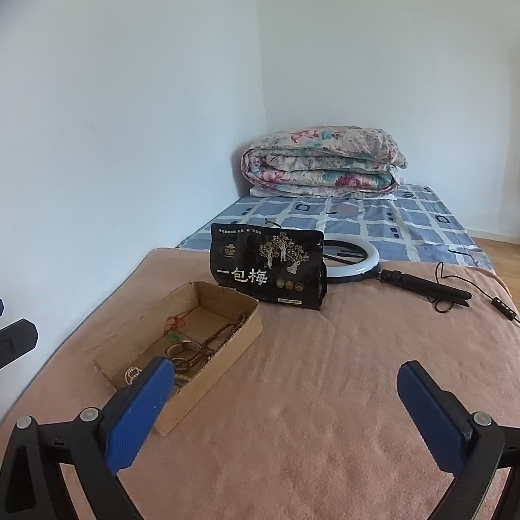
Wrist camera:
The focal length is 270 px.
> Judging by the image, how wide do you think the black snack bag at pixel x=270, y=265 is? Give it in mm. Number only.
144
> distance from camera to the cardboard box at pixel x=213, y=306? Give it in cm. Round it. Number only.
52
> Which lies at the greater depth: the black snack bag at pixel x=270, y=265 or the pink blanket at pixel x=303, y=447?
black snack bag
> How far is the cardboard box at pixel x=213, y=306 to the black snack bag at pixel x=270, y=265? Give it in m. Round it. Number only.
0.14
